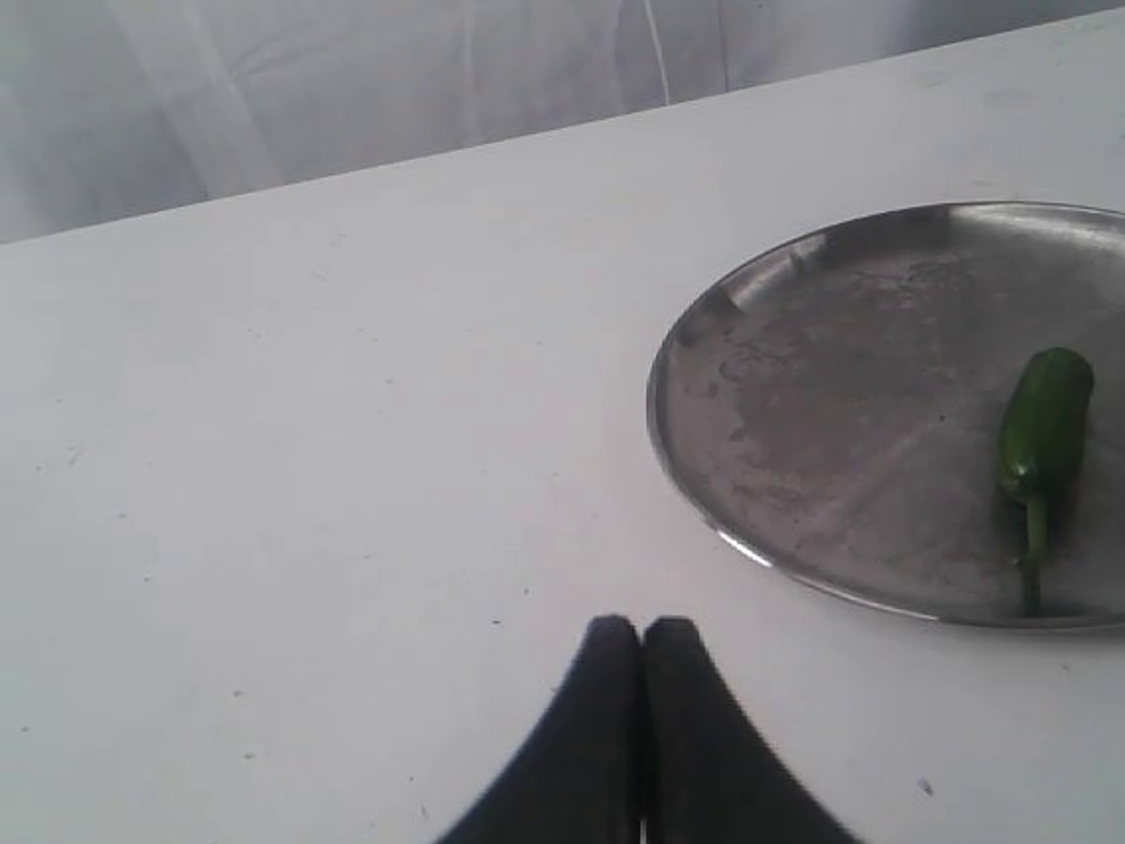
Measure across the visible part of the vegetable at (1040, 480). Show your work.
Actual span ≈ 2.3 cm
Edges: (998, 474), (1072, 485)
Apparent span = √((1072 − 998)² + (485 − 474)²) = 75 px
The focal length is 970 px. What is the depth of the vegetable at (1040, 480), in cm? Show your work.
Depth = focal length × actual span / apparent span = 970 × 2.3 / 75 = 29.7 cm
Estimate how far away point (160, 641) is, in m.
0.340
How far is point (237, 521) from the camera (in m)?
0.390
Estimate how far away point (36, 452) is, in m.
0.455
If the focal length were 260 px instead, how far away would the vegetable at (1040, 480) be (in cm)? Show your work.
Depth = focal length × actual span / apparent span = 260 × 2.3 / 75 = 8.0 cm
